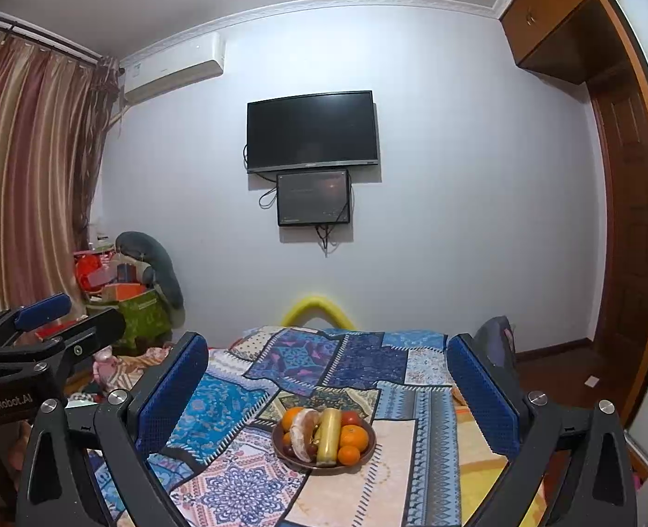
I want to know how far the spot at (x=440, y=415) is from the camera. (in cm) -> Approximately 50.6 cm.
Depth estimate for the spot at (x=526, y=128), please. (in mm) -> Approximately 1348 mm.
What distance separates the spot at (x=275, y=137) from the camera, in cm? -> Approximately 148.0 cm.
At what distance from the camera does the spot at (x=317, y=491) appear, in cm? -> Approximately 34.8 cm.
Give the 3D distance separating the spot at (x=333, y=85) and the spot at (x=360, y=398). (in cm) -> Approximately 161.1 cm.
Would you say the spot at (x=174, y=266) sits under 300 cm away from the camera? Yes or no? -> Yes.
